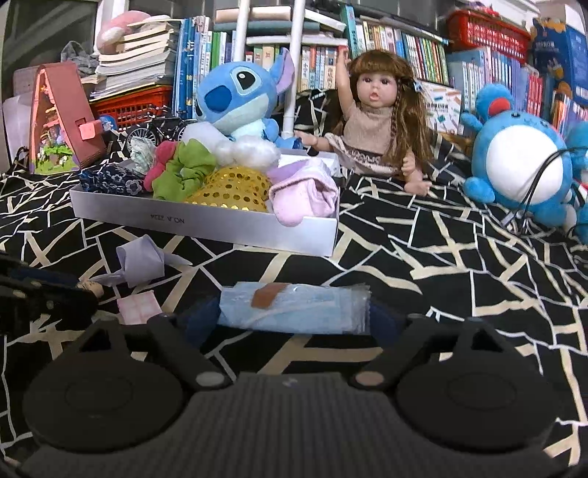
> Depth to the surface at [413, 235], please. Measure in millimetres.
268 mm.
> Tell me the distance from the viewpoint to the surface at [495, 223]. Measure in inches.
12 in.
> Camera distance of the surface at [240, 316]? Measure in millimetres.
144 mm.
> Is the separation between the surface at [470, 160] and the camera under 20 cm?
No.
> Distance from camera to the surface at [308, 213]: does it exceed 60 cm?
No.
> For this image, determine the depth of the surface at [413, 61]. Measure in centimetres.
47 cm.
